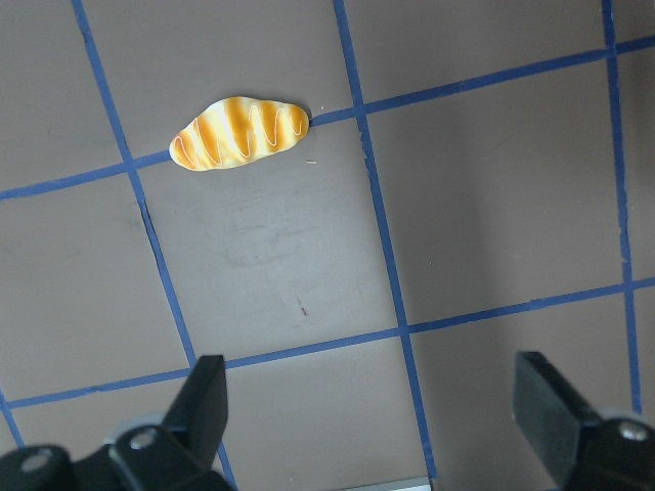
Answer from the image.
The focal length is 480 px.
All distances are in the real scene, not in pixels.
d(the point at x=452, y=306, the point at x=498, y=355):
3 inches
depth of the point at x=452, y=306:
21 inches
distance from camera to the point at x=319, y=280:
20 inches
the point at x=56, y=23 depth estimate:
18 inches
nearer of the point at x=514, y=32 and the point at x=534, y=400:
the point at x=534, y=400
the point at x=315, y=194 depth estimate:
19 inches
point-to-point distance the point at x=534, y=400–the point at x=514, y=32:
16 inches
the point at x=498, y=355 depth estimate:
21 inches
